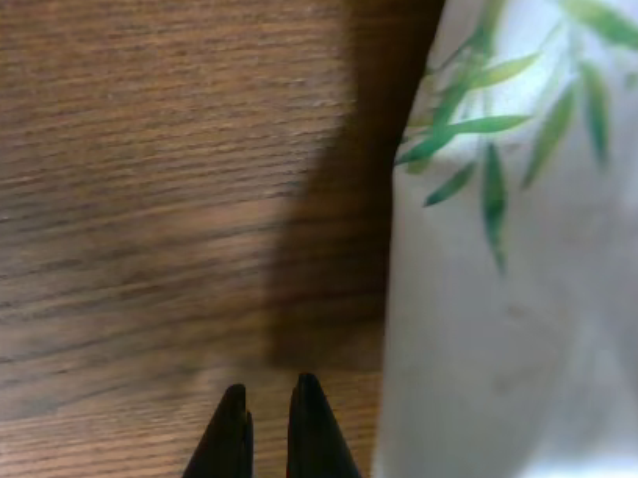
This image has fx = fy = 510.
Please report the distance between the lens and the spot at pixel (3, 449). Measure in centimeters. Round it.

It's about 10 centimeters away.

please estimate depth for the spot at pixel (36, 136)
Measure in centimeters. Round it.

8 centimeters from the camera.

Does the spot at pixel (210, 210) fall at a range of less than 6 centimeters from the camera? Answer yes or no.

no

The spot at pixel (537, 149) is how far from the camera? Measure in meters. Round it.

The camera is 0.09 meters from the spot at pixel (537, 149).

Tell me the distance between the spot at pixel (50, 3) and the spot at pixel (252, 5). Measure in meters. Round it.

Best guess: 0.03 meters.

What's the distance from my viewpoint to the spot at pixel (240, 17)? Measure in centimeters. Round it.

Depth: 9 centimeters.

